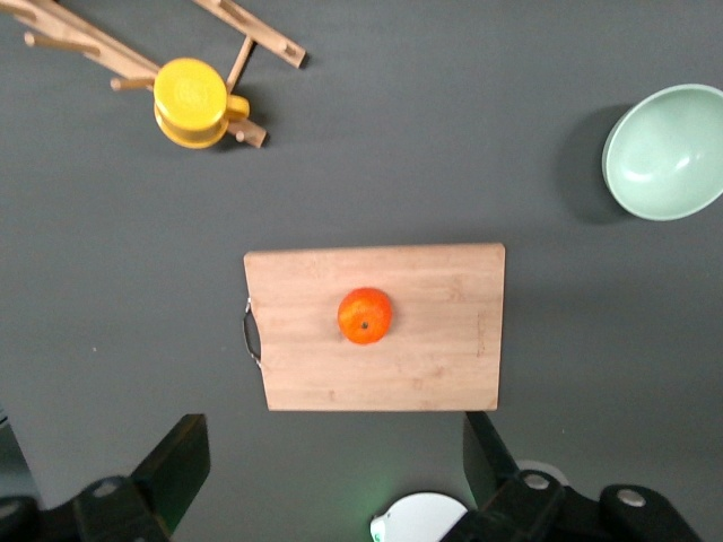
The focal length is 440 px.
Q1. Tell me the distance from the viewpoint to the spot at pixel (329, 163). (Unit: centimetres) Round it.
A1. 53 cm.

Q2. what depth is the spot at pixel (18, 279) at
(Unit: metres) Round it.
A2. 0.62 m.

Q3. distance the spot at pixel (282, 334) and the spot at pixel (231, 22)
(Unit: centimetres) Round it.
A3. 38 cm.

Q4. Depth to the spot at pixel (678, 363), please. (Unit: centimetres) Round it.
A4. 58 cm.

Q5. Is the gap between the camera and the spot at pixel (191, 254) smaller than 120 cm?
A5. Yes.

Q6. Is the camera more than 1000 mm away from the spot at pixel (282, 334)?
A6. No.

